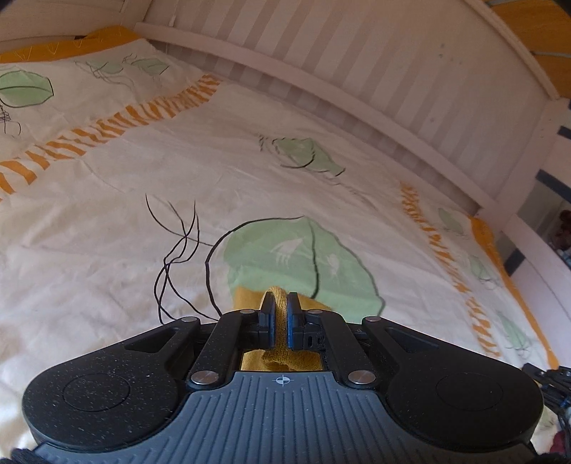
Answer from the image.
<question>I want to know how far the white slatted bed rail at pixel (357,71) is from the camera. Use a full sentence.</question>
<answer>Looking through the camera, the white slatted bed rail at pixel (357,71) is about 84.5 cm away.</answer>
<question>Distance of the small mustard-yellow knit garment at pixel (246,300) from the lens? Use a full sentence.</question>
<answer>In camera coordinates, the small mustard-yellow knit garment at pixel (246,300) has a depth of 25.6 cm.</answer>
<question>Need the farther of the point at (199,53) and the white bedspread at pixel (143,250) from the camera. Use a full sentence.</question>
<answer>Comparing the point at (199,53) with the white bedspread at pixel (143,250), the object at greater depth is the point at (199,53).</answer>
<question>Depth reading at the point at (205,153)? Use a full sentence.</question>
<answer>The image puts the point at (205,153) at a depth of 48.0 cm.</answer>
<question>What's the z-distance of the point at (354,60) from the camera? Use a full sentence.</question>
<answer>The z-distance from the camera to the point at (354,60) is 82.1 cm.</answer>
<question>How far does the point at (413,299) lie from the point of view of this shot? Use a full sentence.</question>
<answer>From the lens, the point at (413,299) is about 39.4 cm away.</answer>
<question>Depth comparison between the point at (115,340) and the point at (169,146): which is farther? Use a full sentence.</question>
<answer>Depth comparison of the point at (115,340) and the point at (169,146): the farther is the point at (169,146).</answer>
